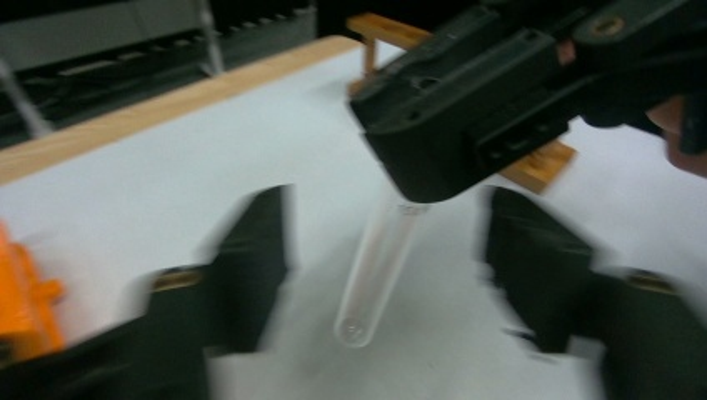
The spot at pixel (125, 94) vs the spot at pixel (601, 305), which is nearer the lens? Tell me briefly.
Answer: The spot at pixel (601, 305), it seems.
Seen from the camera, which is farther off, the spot at pixel (579, 102) or the spot at pixel (426, 265)? Tell me briefly.
Answer: The farther one is the spot at pixel (426, 265).
The spot at pixel (252, 277) — depth? Tell me briefly.
Answer: That's 8 cm.
Estimate the real-world distance between the spot at pixel (366, 97) and the spot at pixel (601, 305). Tell me briefly.
Answer: I get 6 cm.
